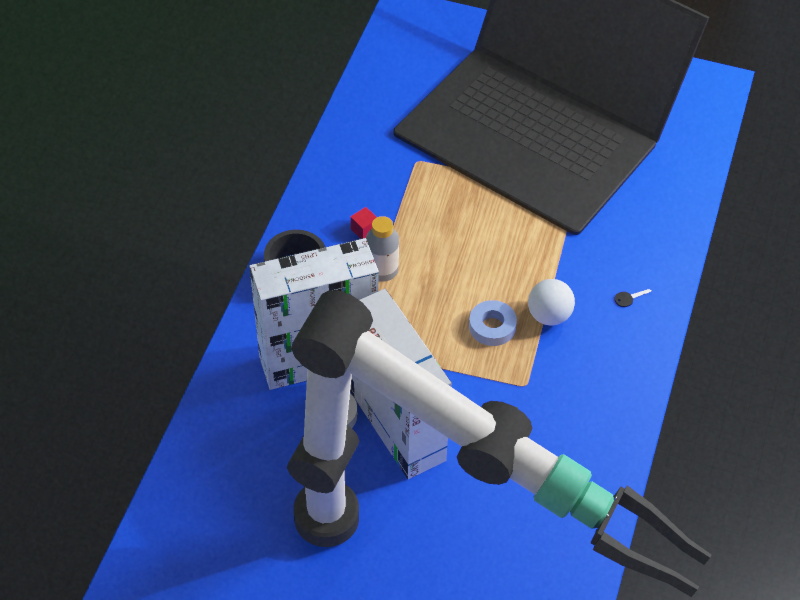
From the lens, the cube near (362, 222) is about 2.27 m away.
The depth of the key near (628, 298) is 2.22 m.
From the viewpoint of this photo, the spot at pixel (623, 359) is 2.16 m away.
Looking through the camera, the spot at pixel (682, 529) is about 3.03 m away.
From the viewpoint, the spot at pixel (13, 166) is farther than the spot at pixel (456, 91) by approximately 1.13 m.
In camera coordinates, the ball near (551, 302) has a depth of 2.14 m.
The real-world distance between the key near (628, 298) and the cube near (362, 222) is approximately 0.41 m.
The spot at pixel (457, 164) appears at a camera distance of 2.36 m.
